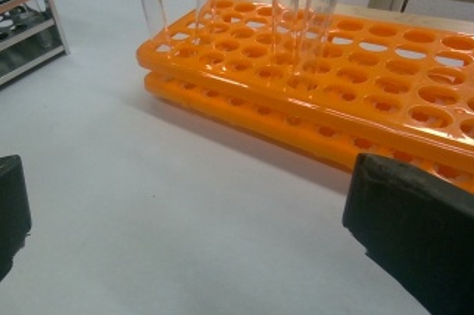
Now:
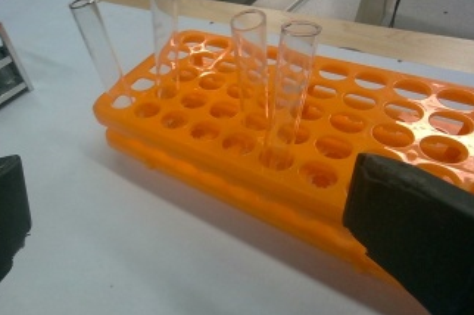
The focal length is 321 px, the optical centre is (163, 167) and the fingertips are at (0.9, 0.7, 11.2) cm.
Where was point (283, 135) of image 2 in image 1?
[309, 68]
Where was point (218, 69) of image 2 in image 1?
[247, 26]
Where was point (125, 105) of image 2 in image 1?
[166, 50]
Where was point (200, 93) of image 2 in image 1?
[233, 41]
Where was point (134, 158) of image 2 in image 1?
[170, 100]
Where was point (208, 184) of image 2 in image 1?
[238, 115]
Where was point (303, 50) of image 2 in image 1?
out of view
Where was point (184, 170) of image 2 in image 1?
[217, 105]
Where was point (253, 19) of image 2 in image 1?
out of view
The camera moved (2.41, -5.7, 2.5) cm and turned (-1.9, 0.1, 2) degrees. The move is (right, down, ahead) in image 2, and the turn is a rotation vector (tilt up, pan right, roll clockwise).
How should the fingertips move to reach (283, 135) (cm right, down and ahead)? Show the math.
In image 1: (309, 68)
Lens distortion: small
Without the rotation = (309, 68) rotated by (1.9, -0.1, -2) degrees = (306, 51)
Parallax in y = 51 - 135 = -84 px
Pixels from centre = 51 - 167 = -116 px
Depth = (focal length · move down - pixels from centre · move ahead) / parallax = (321 · (-5.7) - (-116) · 2.5) / (-84) = (-1829.7 - (-290)) / (-84) = -1539.7 / (-84) = 18.3 cm
Right of the camera = (x - centre x) · depth / focal length = (283 - 163) · 18.3 / 321 = 6.8 cm
Down from the camera = (y - centre y) · depth / focal length = (135 - 167) · 18.3 / 321 = -1.8 cm
Offset = (right, down, depth) - fingertips = (6.8, -1.8, 18.3) - (0.9, 0.7, 11.2) = (5.9, -2.5, 7.1) cm
Between the fingers? no
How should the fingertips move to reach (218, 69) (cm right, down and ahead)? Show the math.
In image 1: (247, 26)
Lens distortion: small
Without the rotation = (247, 26) rotated by (1.9, -0.1, -2) degrees = (242, 10)
Parallax in y = 10 - 69 = -59 px
Pixels from centre = 10 - 167 = -157 px
Depth = (focal length · move down - pixels from centre · move ahead) / parallax = (321 · (-5.7) - (-157) · 2.5) / (-59) = (-1829.7 - (-392.5)) / (-59) = -1437.2 / (-59) = 24.4 cm
Right of the camera = (x - centre x) · depth / focal length = (218 - 163) · 24.4 / 321 = 4.2 cm
Down from the camera = (y - centre y) · depth / focal length = (69 - 167) · 24.4 / 321 = -7.4 cm
Offset = (right, down, depth) - fingertips = (4.2, -7.4, 24.4) - (0.9, 0.7, 11.2) = (3.3, -8.1, 13.2) cm
Between the fingers? no
